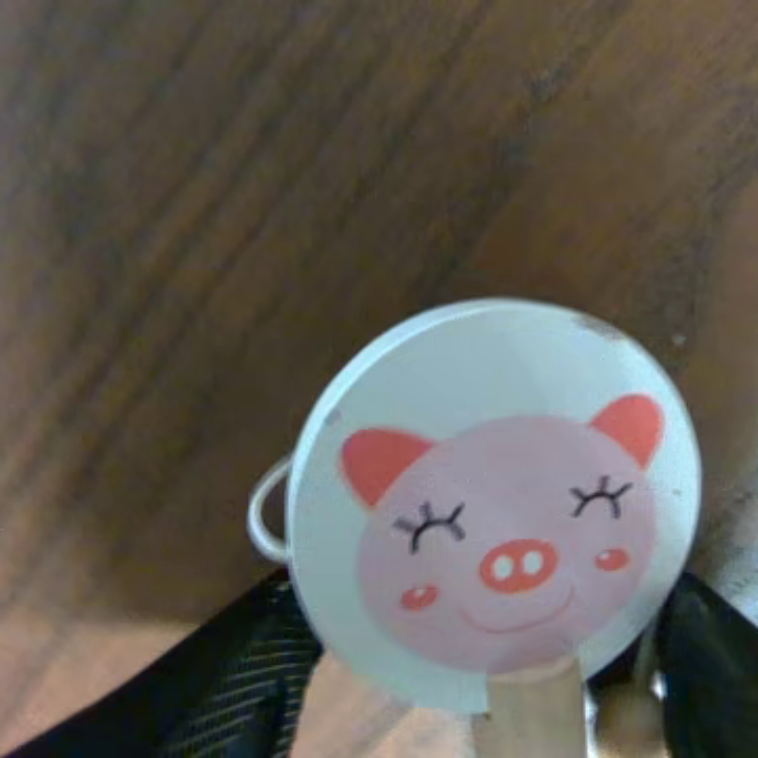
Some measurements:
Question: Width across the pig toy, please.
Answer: 1.4 inches

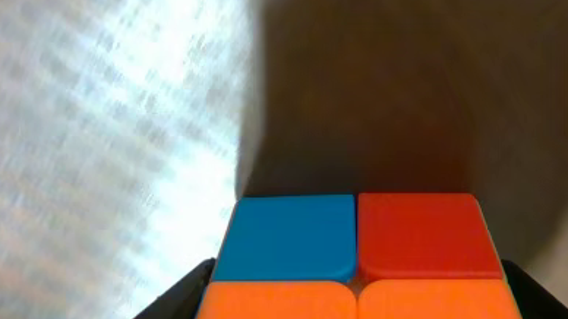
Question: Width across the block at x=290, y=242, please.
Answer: 0.9 inches

